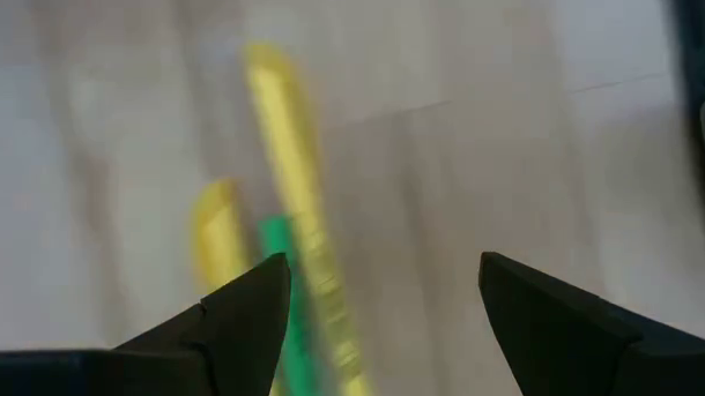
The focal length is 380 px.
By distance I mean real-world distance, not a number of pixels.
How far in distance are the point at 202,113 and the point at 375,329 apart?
0.098m

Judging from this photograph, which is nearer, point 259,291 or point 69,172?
point 259,291

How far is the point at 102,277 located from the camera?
130mm

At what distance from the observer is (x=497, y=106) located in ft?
0.436

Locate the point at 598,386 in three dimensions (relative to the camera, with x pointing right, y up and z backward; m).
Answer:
(0.042, -0.032, -0.063)

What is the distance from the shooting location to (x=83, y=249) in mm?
130

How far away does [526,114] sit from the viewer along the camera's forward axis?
13.3 centimetres

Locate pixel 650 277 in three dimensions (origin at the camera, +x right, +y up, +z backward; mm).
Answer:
(108, -29, -135)

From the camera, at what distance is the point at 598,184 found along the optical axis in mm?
134

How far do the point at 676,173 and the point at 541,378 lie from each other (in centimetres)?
10.6

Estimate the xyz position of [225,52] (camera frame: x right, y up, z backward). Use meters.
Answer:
(-0.045, 0.051, -0.131)

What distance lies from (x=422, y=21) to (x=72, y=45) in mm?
124

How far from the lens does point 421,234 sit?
133 millimetres

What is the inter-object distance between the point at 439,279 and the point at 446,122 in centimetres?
5.6

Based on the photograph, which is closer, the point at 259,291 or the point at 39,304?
the point at 259,291

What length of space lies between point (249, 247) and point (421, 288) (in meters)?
0.063

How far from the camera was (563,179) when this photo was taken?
0.439 ft

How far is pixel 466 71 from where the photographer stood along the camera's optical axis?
0.435ft

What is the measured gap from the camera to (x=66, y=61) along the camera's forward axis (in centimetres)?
13.0

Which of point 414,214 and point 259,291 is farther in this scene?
point 414,214

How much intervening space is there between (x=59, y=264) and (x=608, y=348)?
6.36 inches
